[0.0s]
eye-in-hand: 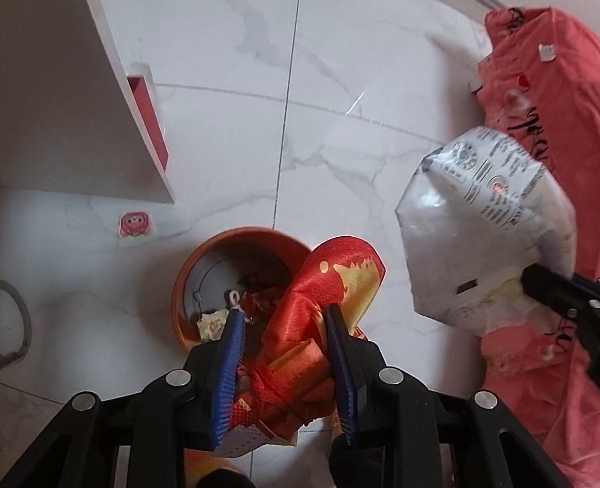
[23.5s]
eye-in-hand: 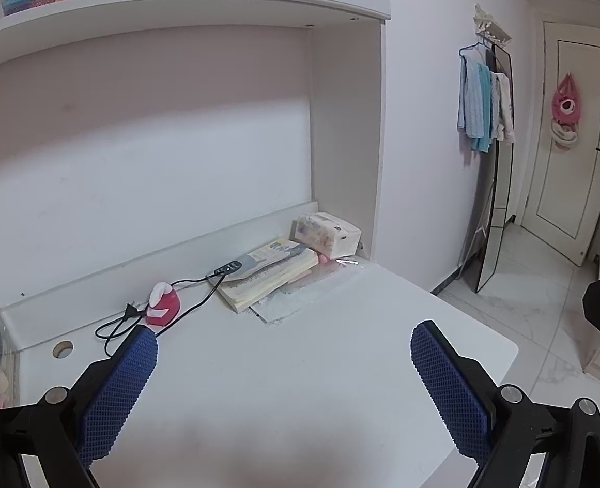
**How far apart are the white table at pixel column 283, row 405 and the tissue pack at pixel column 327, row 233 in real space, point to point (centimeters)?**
Approx. 38.1 cm

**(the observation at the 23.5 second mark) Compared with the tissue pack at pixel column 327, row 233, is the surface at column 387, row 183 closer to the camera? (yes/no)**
No

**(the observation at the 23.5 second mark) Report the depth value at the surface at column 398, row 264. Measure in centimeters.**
Approx. 130.8 cm

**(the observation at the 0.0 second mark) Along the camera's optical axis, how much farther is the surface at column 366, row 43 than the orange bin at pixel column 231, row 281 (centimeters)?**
Approx. 19.4 cm

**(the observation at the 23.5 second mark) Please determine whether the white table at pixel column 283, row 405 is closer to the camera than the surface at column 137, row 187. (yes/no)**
Yes

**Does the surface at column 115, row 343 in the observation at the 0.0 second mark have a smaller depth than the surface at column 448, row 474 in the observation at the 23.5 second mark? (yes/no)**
Yes

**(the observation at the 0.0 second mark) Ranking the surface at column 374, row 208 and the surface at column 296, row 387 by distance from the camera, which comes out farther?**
The surface at column 374, row 208

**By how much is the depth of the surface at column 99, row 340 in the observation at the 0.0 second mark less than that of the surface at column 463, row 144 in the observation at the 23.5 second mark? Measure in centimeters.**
78.0 cm

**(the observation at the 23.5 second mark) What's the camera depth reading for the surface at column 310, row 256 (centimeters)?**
Approx. 66.7 cm

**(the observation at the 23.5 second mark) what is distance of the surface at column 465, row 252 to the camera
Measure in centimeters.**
Approx. 186.9 cm

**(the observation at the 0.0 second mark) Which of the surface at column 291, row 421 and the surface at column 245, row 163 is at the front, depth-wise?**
The surface at column 291, row 421

